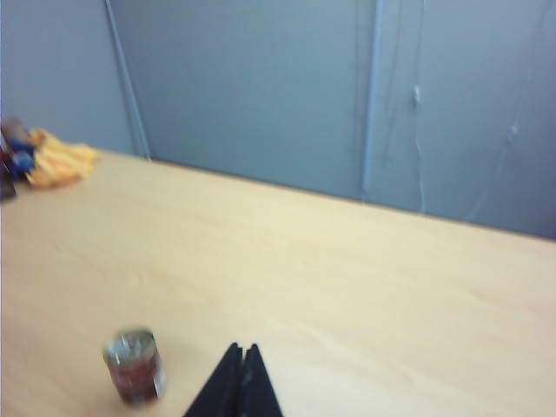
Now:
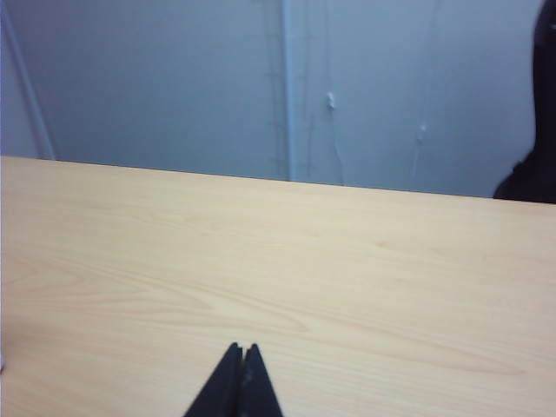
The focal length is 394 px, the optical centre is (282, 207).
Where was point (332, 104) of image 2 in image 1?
[417, 99]
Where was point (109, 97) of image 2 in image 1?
[196, 81]
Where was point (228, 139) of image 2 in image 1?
[306, 127]
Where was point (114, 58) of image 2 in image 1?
[203, 44]
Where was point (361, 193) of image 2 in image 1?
[457, 230]
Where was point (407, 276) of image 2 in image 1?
[505, 337]
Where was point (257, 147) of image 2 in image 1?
[334, 136]
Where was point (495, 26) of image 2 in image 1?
out of view
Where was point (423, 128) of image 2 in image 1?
[514, 129]
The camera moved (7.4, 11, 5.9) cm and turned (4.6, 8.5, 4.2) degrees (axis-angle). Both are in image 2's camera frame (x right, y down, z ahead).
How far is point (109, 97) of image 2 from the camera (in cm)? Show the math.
Match in image 1: (196, 81)
Lens distortion: small
Without the rotation = (196, 81) rotated by (-4.6, -8.5, -4.2) degrees = (127, 119)
Disparity in y = 119 − 97 = 22 px
Pixels from centre = 119 − 207 = -88 px
Depth = (focal length × move down − pixels from centre × move ahead) / disparity = (394 × 11 − (-88) × 5.9) / 22 = (4334 − (-519.2)) / 22 = 4853.2 / 22 = 220.6 cm
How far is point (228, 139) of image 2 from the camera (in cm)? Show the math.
Match in image 1: (306, 127)
Lens distortion: small
Without the rotation = (306, 127) rotated by (-4.6, -8.5, -4.2) degrees = (243, 160)
Disparity in y = 160 − 139 = 21 px
Pixels from centre = 160 − 207 = -47 px
Depth = (focal length × move down − pixels from centre × move ahead) / disparity = (394 × 11 − (-47) × 5.9) / 21 = (4334 − (-277.3)) / 21 = 4611.3 / 21 = 219.6 cm
